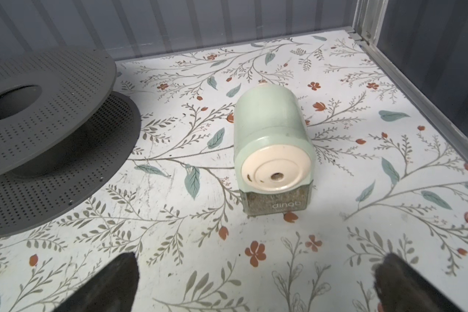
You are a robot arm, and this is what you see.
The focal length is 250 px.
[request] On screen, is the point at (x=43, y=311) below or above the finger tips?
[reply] below
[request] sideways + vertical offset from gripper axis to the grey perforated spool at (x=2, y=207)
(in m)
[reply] left by 0.245, then down by 0.086
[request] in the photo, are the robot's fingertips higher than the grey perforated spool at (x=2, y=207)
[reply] no
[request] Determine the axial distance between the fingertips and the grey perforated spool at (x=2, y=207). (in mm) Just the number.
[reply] 121
